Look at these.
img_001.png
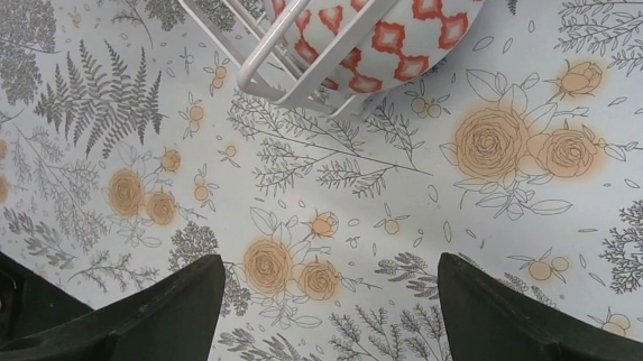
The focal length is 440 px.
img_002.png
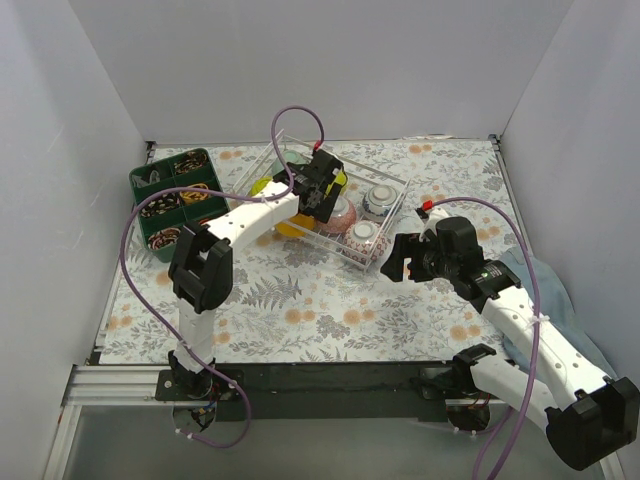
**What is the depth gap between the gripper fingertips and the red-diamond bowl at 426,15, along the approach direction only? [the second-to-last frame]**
approximately 0.096 metres

